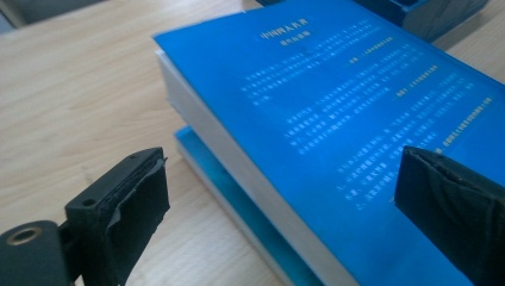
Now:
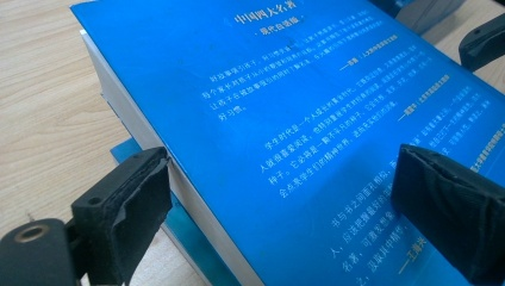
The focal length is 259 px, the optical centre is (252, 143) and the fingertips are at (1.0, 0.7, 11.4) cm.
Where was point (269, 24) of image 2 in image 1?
[287, 37]
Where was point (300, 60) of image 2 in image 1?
[312, 62]
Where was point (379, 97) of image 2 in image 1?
[375, 84]
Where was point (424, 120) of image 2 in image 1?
[413, 100]
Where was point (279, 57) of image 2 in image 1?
[295, 61]
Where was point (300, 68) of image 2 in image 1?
[312, 68]
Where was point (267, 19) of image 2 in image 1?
[286, 34]
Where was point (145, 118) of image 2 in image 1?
[207, 106]
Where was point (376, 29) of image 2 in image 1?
[374, 33]
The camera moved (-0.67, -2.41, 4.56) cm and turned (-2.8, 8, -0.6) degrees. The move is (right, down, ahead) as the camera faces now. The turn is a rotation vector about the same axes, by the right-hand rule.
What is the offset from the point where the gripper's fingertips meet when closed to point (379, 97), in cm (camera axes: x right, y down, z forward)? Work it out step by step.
Same point in image 1: (375, 84)
Lens distortion: small
With the camera's turn undone = (375, 84) rotated by (2.8, -8, 0.6) degrees = (335, 75)
Disparity in x = 335 - 379 = -44 px
Pixels from centre = 335 - 252 = 83 px
Depth = (focal length × move right - pixels from centre × move ahead) / disparity = (259 × (-0.67) - 83 × 4.56) / (-44) = (-173.53 - 378.48) / (-44) = -552.01 / (-44) = 12.5 cm
Right of the camera = (x - centre x) × depth / focal length = (379 - 252) × 12.5 / 259 = 6.1 cm
Down from the camera = (y - centre y) × depth / focal length = (97 - 143) × 12.5 / 259 = -2.2 cm
Offset = (right, down, depth) - fingertips = (6.1, -2.2, 12.5) - (1.0, 0.7, 11.4) = (5.1, -2.9, 1.1) cm
Between the fingers? no
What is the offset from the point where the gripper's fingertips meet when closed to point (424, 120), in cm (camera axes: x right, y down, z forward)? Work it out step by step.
Same point in image 1: (413, 100)
Lens distortion: small
With the camera's turn undone = (413, 100) rotated by (2.8, -8, 0.6) degrees = (368, 92)
Disparity in x = 368 - 424 = -56 px
Pixels from centre = 368 - 252 = 116 px
Depth = (focal length × move right - pixels from centre × move ahead) / disparity = (259 × (-0.67) - 116 × 4.56) / (-56) = (-173.53 - 528.96) / (-56) = -702.49 / (-56) = 12.5 cm
Right of the camera = (x - centre x) × depth / focal length = (424 - 252) × 12.5 / 259 = 8.3 cm
Down from the camera = (y - centre y) × depth / focal length = (120 - 143) × 12.5 / 259 = -1.1 cm
Offset = (right, down, depth) - fingertips = (8.3, -1.1, 12.5) - (1.0, 0.7, 11.4) = (7.3, -1.8, 1.1) cm
Between the fingers? no
